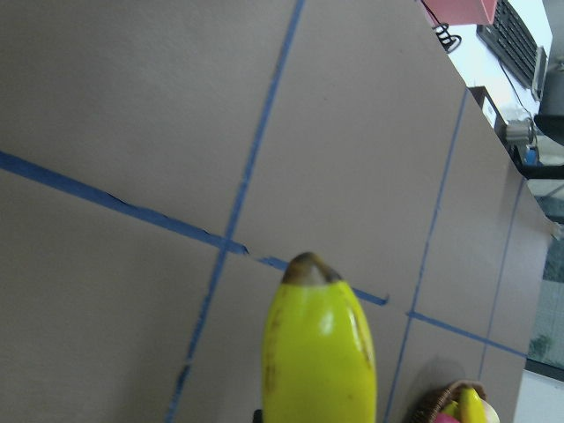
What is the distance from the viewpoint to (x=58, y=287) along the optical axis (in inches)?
10.77

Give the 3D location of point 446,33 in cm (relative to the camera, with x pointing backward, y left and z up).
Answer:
(-72.1, -28.9, 31.9)

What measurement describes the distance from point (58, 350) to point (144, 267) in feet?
0.259

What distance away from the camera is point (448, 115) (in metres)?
0.670

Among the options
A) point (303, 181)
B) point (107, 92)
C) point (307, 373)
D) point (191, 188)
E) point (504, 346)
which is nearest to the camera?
point (307, 373)

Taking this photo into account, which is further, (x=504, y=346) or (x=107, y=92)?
(x=504, y=346)

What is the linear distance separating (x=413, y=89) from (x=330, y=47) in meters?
0.190

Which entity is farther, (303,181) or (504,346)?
(504,346)

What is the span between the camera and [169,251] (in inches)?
13.00

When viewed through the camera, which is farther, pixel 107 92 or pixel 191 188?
pixel 191 188

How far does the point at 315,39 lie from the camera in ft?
1.403

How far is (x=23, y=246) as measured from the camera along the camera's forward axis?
25.7cm

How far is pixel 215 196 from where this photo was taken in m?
0.356

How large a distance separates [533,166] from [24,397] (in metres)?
1.222

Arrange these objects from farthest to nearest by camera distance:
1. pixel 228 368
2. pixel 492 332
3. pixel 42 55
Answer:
pixel 492 332 → pixel 228 368 → pixel 42 55

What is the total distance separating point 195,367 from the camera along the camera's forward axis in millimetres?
359

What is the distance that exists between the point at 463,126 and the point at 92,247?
0.643m

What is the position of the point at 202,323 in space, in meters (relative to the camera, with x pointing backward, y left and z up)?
(-0.360, 0.070, -0.097)

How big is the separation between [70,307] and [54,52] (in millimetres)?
167

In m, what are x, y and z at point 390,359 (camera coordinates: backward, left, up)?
(-0.611, -0.162, -0.217)

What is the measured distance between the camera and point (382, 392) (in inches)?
23.63

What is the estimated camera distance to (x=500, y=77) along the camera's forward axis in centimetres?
109.7

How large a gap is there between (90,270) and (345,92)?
1.083 ft
